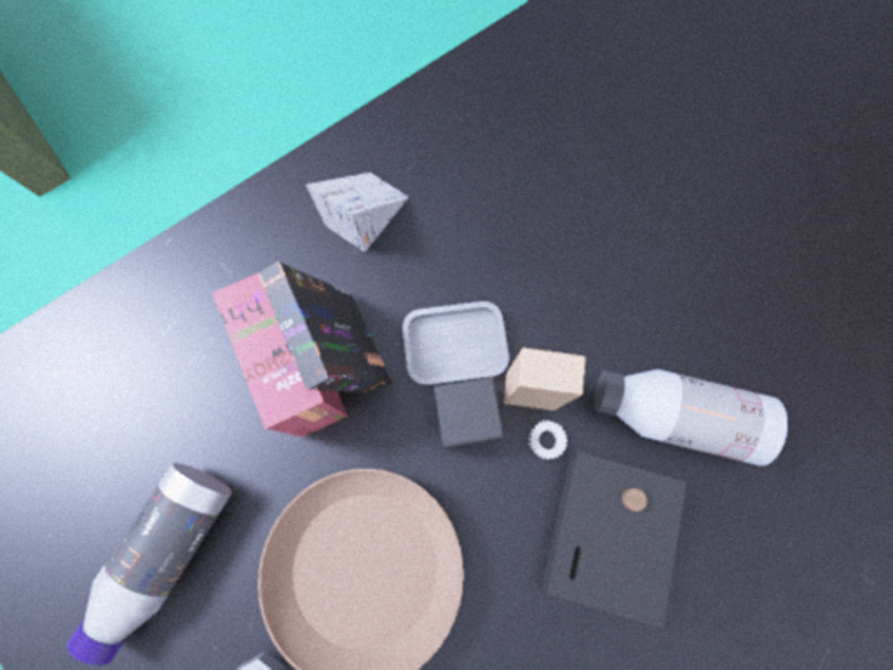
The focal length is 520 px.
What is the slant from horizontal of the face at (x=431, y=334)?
0 degrees
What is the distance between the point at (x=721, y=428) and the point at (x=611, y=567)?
12 centimeters
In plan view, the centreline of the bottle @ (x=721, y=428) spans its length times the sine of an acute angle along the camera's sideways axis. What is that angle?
77 degrees
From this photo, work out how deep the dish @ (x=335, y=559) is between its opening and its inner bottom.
2 centimeters
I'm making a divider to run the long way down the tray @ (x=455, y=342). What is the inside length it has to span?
7 centimeters
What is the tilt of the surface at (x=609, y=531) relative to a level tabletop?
0 degrees
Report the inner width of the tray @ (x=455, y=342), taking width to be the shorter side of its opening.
5 centimeters
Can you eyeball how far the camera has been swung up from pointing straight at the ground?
15 degrees
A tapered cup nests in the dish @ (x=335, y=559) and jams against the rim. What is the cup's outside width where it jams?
13 centimeters
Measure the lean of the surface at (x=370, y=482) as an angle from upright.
42 degrees
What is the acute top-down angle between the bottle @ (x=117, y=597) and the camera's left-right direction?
61 degrees
